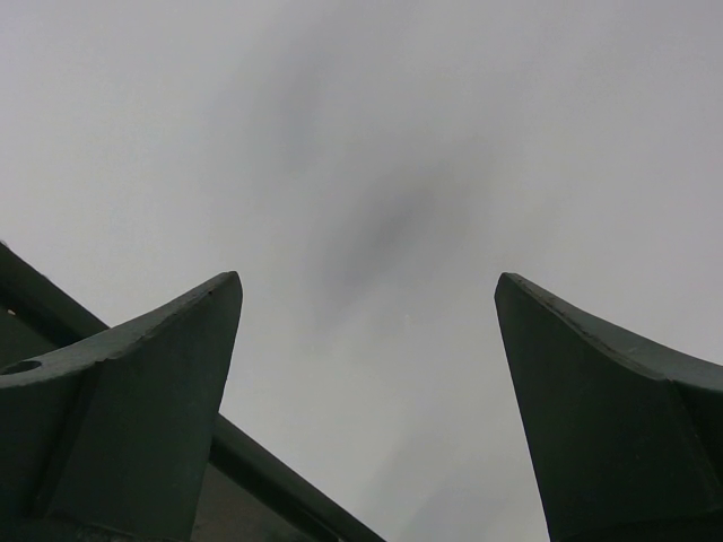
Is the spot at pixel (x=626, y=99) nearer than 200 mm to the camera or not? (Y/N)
N
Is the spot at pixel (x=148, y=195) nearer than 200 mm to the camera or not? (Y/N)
N
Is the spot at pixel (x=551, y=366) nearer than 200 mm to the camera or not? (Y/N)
Y
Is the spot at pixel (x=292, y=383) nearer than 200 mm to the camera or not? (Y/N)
N
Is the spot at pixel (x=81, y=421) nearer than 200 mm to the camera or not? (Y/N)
Y
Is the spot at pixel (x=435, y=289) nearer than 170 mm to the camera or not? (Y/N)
N
